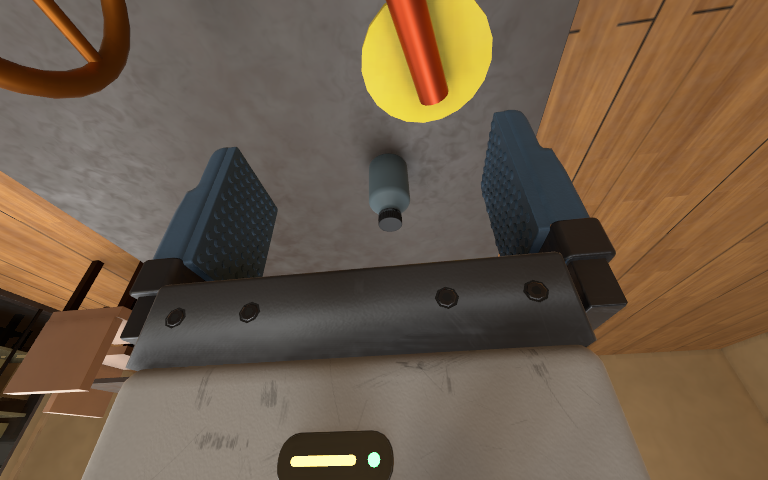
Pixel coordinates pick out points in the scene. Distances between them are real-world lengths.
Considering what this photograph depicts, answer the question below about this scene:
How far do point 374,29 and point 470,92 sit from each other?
92 mm

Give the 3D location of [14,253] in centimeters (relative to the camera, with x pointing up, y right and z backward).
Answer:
(-9.4, -257.7, -213.6)

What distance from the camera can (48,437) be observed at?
12.930 ft

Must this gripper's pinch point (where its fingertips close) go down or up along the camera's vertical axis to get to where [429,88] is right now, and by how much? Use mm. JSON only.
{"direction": "up", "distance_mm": 83}

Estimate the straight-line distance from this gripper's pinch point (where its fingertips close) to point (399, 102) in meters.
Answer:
0.161

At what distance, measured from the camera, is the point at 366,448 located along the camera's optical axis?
4.9 cm

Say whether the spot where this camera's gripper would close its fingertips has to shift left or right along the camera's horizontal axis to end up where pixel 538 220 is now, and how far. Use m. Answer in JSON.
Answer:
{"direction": "right", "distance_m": 0.046}

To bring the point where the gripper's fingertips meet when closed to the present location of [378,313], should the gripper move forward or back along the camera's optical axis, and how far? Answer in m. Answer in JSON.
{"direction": "back", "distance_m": 0.064}

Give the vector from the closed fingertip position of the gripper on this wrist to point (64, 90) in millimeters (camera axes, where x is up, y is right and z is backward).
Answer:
(87, -244, -112)

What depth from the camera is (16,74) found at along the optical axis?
210mm

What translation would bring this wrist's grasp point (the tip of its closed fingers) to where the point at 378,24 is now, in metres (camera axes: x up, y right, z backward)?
(0.120, 0.002, -0.086)

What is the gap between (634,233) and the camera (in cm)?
209.8

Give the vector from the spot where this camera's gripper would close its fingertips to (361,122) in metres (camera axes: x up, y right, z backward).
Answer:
(0.167, -0.031, -0.385)

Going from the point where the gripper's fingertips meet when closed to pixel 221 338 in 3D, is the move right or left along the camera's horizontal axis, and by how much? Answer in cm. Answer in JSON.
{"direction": "left", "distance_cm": 2.8}

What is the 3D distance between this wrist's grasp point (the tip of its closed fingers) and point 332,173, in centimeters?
49.7

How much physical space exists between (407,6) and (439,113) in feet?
0.314

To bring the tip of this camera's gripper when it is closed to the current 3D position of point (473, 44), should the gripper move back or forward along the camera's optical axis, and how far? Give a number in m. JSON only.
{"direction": "forward", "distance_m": 0.097}

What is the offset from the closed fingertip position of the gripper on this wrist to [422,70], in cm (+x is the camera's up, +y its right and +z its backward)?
(9.1, 3.4, -9.1)

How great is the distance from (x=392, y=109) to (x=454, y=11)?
8.2 cm

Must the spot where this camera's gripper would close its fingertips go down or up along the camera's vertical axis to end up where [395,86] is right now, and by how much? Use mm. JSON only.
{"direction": "up", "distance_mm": 95}
